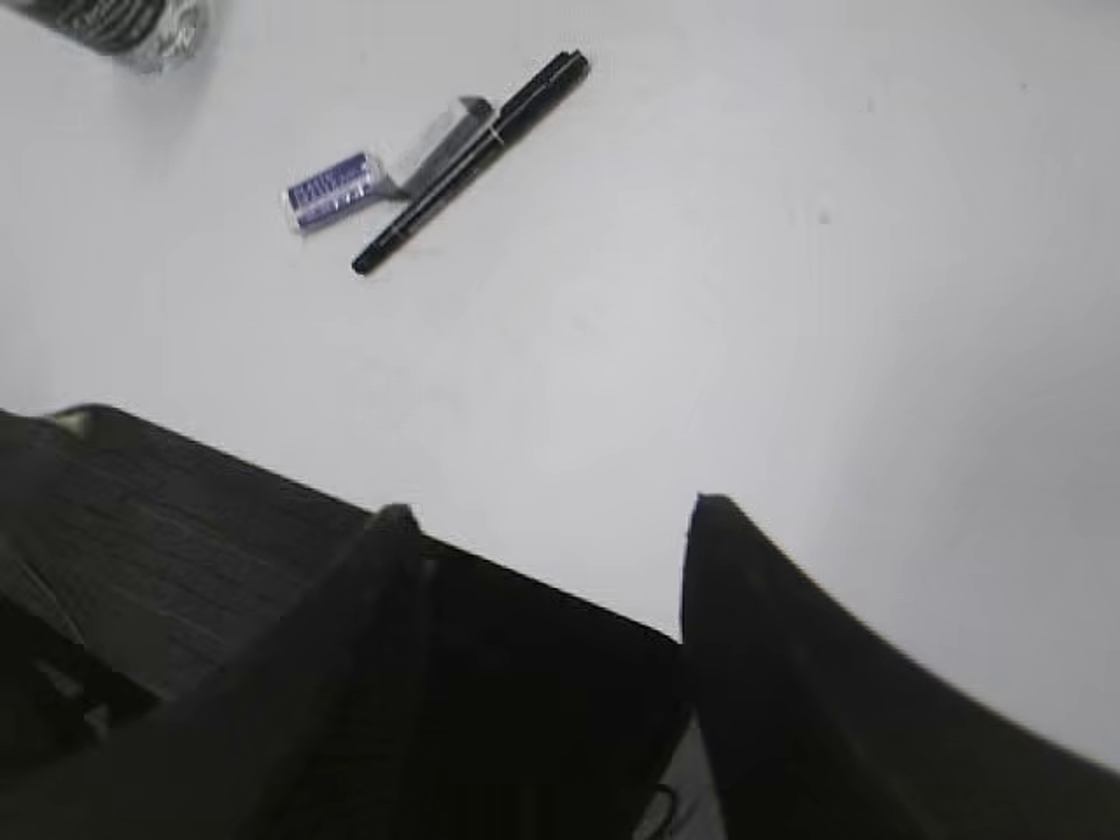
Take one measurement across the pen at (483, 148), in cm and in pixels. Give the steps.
True size ≈ 13.7 cm
Opposite edges: (355, 271), (582, 55)
Apparent size = √((582 − 355)² + (271 − 55)²) = 313 px
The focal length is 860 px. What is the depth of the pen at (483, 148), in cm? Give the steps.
Depth = focal length × true size / apparent size = 860 × 13.7 / 313 = 37.6 cm
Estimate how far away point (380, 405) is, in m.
0.39
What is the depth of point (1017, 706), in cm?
31.9
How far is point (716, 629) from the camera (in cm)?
10.2
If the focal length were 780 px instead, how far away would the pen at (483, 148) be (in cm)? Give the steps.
Depth = focal length × true size / apparent size = 780 × 13.7 / 313 = 34.1 cm
